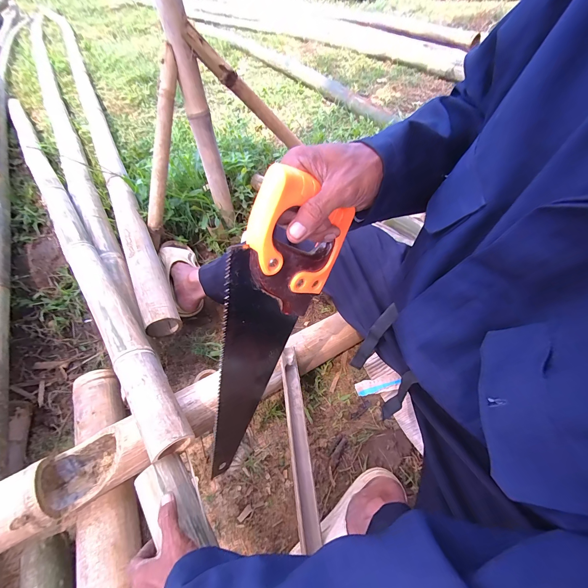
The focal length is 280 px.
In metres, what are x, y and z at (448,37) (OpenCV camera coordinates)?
(0.937, -1.553, 1.666)

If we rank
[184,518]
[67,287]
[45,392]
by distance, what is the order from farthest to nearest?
[67,287] > [45,392] > [184,518]

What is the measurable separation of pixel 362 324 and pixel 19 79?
8.133 ft

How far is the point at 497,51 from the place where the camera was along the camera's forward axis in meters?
0.270

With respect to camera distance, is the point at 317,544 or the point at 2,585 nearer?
the point at 317,544

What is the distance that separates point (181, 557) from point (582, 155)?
476 millimetres

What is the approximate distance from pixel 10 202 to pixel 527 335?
4.512ft

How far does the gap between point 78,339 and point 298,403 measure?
2.054 feet

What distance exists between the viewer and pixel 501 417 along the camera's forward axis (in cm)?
19.7

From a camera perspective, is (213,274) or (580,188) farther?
(213,274)

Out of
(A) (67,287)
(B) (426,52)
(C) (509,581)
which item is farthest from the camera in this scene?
(B) (426,52)

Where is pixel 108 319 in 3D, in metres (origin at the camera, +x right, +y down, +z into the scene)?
(-0.351, 0.047, 0.520)

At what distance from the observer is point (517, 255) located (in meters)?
0.186

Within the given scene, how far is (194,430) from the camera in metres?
0.485

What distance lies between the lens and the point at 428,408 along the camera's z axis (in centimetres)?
33.9

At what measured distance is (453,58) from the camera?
1.526 m

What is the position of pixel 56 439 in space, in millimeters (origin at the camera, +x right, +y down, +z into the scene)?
(-506, 310, 587)

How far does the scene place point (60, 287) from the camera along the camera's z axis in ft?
2.616

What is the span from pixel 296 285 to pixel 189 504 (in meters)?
0.333

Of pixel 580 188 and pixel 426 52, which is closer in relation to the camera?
pixel 580 188

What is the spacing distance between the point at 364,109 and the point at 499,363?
4.647 ft

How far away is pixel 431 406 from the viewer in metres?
0.336

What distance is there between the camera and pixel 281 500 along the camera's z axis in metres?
0.521
